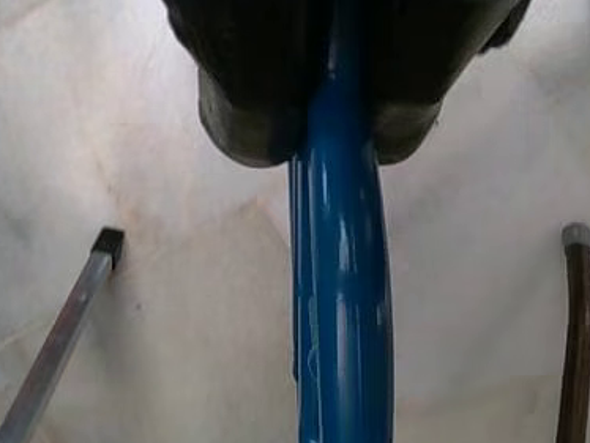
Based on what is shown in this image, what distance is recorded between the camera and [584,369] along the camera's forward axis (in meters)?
0.50

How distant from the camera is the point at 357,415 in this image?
75 mm

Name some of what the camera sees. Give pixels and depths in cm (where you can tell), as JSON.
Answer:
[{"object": "brown table leg", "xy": [576, 387], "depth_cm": 49.6}, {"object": "silver rack leg", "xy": [24, 420], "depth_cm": 45.2}, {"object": "glossy blue plastic hanger", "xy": [344, 357]}]

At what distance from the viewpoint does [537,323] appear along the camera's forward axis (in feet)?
2.02

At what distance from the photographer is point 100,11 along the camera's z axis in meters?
0.62

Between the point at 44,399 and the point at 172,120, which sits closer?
the point at 44,399

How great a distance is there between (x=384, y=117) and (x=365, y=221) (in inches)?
0.58

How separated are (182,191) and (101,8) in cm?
19.6

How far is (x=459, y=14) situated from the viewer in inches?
2.56

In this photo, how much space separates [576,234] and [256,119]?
58.3 centimetres

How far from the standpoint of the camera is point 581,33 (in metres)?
0.60

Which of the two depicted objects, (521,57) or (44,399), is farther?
(521,57)

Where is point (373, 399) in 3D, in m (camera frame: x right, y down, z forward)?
(0.009, 0.021, 0.075)

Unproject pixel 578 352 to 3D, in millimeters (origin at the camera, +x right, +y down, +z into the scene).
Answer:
(230, 106, 507)

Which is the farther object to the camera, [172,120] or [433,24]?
[172,120]

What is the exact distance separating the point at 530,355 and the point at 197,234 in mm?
348

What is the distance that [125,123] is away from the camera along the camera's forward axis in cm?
62.2

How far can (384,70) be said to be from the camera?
73mm
